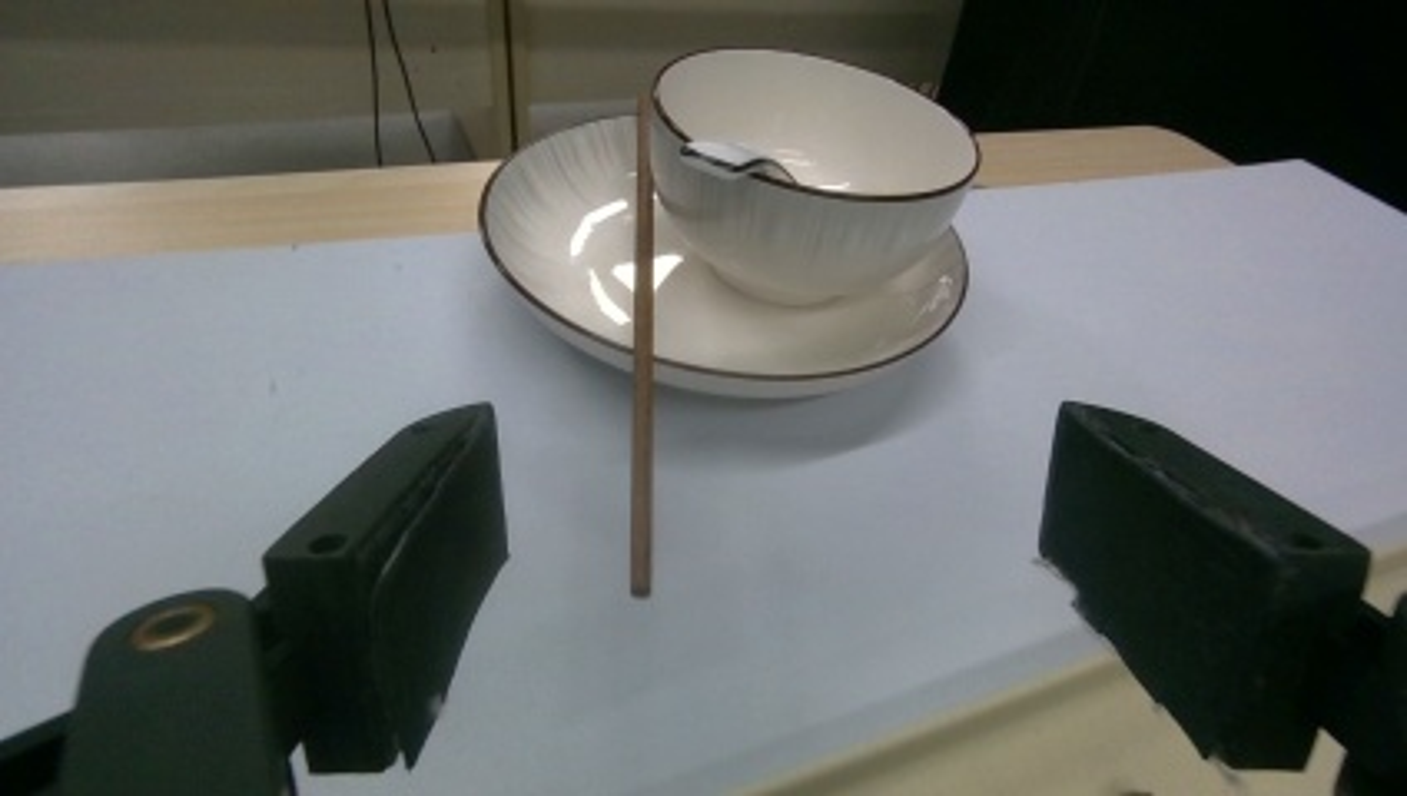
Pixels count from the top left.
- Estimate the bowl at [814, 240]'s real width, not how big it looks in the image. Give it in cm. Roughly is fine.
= 11
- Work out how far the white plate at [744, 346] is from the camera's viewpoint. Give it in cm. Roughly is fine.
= 26
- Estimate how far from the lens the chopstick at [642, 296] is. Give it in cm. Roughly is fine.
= 22
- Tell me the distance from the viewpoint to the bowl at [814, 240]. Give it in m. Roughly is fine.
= 0.22
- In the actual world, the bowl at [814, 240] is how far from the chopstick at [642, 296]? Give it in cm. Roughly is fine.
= 6
